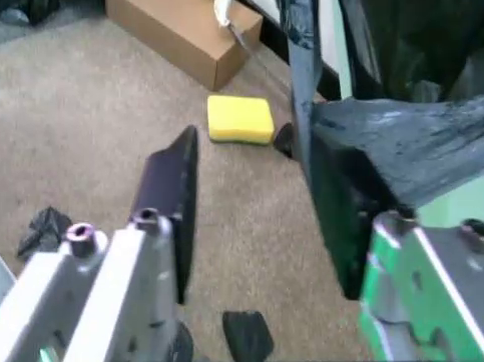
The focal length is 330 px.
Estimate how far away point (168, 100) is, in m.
0.601
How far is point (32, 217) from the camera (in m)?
0.429
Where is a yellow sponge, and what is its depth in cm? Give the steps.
Location: (240, 119)
Edge pixels: (208, 117), (272, 121)
Size in the image = √((272 - 208)² + (121 - 117)²) = 64 px
Actual size ≈ 11.2 cm
Distance = focal length × actual size / size in the image = 330 × 11.2 / 64 = 57.7 cm
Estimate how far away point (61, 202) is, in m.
0.449
